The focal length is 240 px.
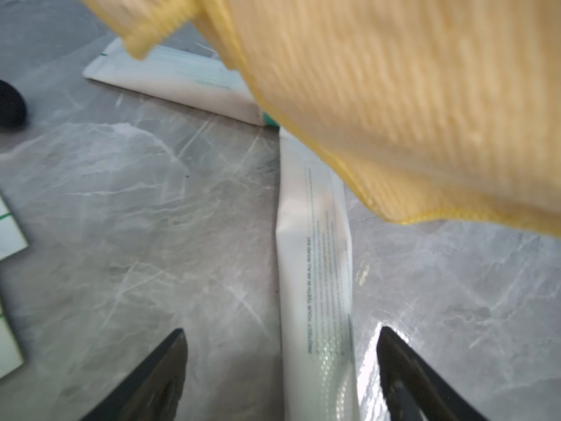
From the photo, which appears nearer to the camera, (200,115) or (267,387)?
(267,387)

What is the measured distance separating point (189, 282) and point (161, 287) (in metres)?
0.01

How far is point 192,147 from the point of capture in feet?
0.54

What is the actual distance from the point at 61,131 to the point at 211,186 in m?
0.11

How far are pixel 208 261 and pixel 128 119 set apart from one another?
114mm

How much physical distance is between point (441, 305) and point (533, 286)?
0.07 metres

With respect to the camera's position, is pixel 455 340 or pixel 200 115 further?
pixel 200 115

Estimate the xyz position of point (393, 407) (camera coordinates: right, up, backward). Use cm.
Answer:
(3.9, -6.4, -8.2)

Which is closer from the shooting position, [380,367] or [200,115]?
[380,367]

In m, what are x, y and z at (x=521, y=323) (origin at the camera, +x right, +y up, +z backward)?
(0.145, -0.063, -0.141)

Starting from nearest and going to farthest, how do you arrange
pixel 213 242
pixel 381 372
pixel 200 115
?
pixel 381 372, pixel 213 242, pixel 200 115

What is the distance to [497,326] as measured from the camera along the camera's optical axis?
139 millimetres

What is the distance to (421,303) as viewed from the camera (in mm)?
139

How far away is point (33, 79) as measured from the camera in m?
0.17

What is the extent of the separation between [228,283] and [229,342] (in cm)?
2.7

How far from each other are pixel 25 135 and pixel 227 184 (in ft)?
0.44

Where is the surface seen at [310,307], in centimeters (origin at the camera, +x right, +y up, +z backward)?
(1.4, -4.4, -11.5)

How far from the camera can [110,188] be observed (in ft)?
0.48

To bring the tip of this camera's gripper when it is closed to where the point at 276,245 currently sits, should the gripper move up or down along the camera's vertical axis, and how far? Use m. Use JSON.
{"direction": "up", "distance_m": 0.029}

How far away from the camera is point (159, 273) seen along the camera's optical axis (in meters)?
0.13

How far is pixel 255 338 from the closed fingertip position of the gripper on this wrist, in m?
0.03

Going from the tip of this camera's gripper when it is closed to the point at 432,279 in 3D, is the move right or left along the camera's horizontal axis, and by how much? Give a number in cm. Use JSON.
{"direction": "right", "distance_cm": 9.2}

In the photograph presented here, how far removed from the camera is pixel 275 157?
0.17 m

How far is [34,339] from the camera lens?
11.4 cm

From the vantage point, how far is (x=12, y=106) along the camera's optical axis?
145 mm

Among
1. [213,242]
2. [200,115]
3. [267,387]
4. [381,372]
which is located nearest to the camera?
[381,372]

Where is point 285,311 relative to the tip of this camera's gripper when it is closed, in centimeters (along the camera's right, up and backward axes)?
(0.1, 0.2, -2.2)
